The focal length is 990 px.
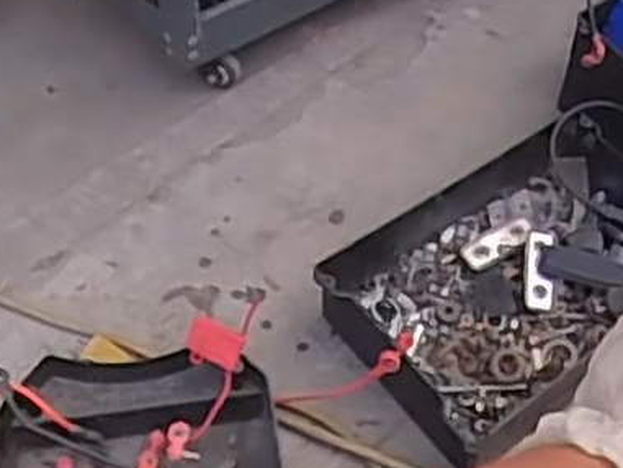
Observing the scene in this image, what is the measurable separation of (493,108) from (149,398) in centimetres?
50.6

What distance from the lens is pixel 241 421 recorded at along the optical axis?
0.892m

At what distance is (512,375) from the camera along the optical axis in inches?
35.17

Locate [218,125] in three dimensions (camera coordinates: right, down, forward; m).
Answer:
(-0.102, -0.119, 1.088)

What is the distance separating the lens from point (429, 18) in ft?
3.858

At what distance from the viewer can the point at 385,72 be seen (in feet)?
3.763

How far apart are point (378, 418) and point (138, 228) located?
317mm

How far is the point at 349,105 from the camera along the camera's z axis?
3.618 ft

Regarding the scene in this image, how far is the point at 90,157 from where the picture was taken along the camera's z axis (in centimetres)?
106.3

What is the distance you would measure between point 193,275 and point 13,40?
40.0cm

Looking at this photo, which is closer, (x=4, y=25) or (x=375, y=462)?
(x=375, y=462)

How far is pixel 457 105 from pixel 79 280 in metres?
0.454

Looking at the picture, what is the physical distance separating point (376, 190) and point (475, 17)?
0.286 m

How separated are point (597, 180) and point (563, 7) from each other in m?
0.288

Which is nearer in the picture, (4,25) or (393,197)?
(393,197)

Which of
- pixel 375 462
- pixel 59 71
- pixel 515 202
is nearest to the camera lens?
pixel 375 462

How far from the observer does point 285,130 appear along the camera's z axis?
1089 millimetres

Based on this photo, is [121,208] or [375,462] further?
[121,208]

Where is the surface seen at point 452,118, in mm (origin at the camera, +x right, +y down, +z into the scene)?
(157, -129, 1102)

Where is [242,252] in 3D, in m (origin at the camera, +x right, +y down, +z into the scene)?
(-0.068, 0.018, 0.999)

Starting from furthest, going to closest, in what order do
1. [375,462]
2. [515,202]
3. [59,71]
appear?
[59,71] > [515,202] > [375,462]

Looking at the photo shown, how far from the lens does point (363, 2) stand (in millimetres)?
1167

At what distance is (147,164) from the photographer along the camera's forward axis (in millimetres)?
1063
